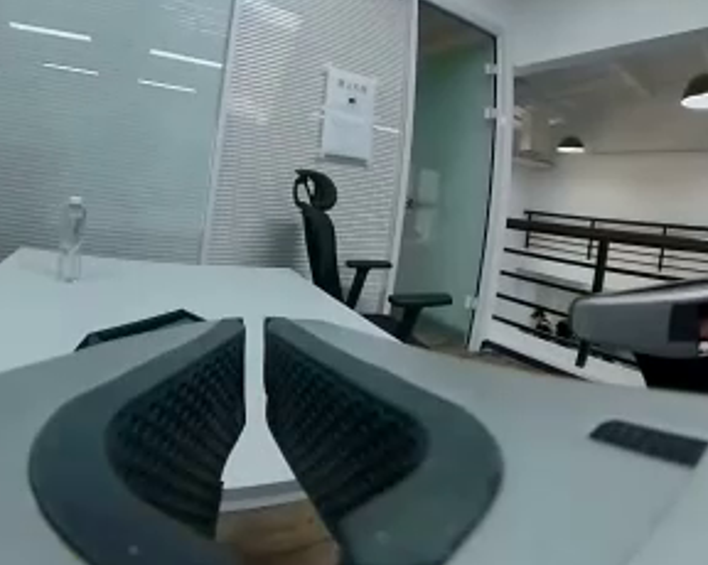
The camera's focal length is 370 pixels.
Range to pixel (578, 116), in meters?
Around 3.978m.

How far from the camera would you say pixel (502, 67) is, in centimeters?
Around 248.9cm.

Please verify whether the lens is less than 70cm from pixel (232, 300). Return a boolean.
False

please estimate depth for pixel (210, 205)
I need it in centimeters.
Around 151.2cm.

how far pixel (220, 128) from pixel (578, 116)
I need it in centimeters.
Around 430.9cm.

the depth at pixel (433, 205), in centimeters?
Around 248.0cm.

